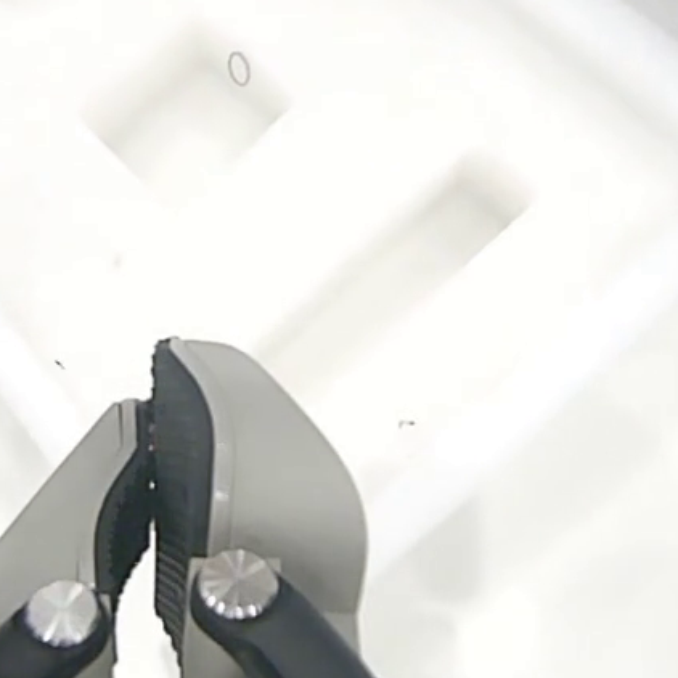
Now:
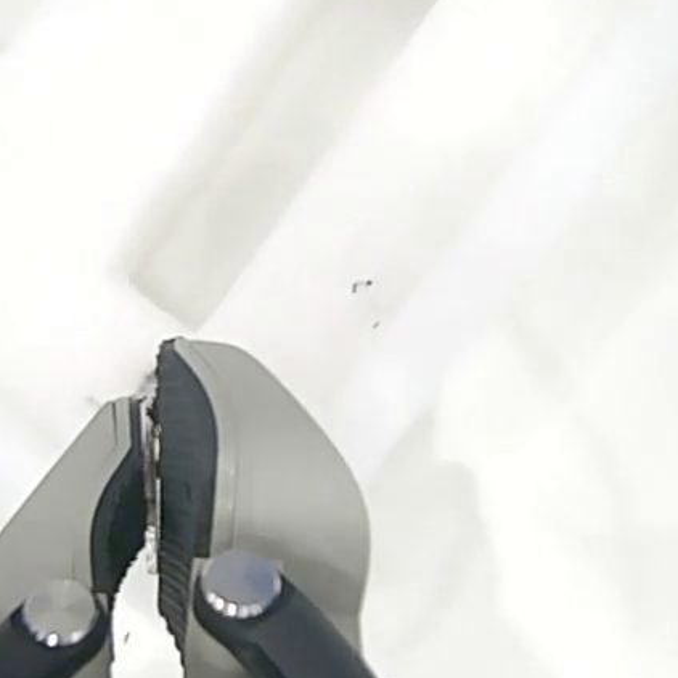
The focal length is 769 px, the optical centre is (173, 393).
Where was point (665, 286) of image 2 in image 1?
[625, 498]
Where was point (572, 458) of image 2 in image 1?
[529, 624]
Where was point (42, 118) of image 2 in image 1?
[176, 245]
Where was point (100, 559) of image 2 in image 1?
on the gripper
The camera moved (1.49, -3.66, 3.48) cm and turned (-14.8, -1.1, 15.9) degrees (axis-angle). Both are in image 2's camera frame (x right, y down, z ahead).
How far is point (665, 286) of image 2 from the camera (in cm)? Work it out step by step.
Match in image 1: (625, 498)
Lens distortion: too large to triangulate
Depth by eye ≈ 17.3 cm
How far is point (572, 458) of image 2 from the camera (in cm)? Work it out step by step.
Match in image 1: (529, 624)
Lens distortion: too large to triangulate
Depth by eye ≈ 18.4 cm
